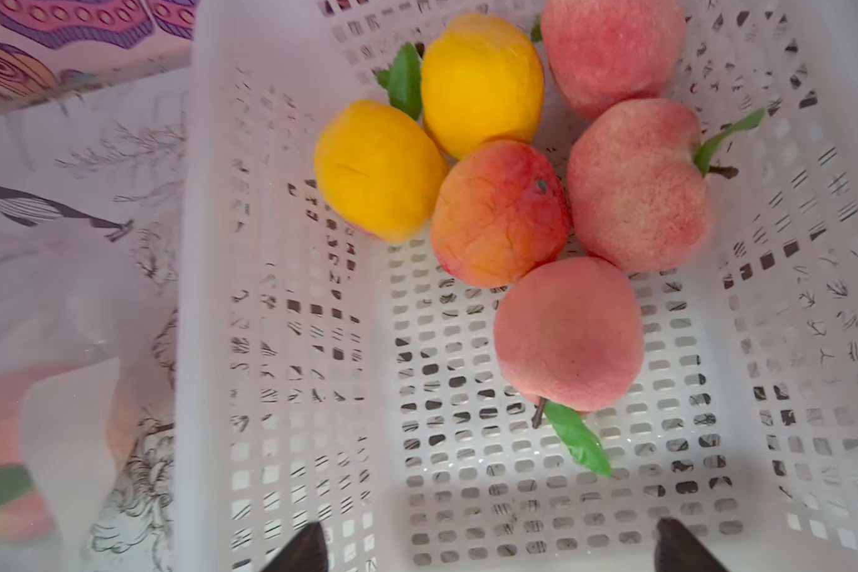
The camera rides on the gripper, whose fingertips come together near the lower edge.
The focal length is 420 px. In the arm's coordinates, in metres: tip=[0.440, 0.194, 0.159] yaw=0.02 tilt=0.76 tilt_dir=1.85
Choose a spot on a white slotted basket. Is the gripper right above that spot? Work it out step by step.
White slotted basket: pixel (191, 277)
Going straight down, the gripper lands at: (554, 480)
Gap right in the picture ≈ -0.140 m
Gap up in the picture ≈ 0.081 m
Picture right, in the arm's axes = (cos(yaw), sin(yaw)) = (cos(0.02), sin(0.02)) = (1.000, 0.020)
Picture up, in the arm's axes = (-sin(yaw), cos(yaw)) = (-0.020, 1.000)
Move = gap right × picture right + gap up × picture up = -0.140 × (1.000, 0.020) + 0.081 × (-0.020, 1.000) = (-0.142, 0.078) m
New position = tip + move = (0.440, 0.194) + (-0.142, 0.078) = (0.298, 0.272) m
Length of the move = √((-0.142)² + 0.078²) = 0.162 m
Lined up (within 0.02 m)? 0.162 ≥ 0.02, so no
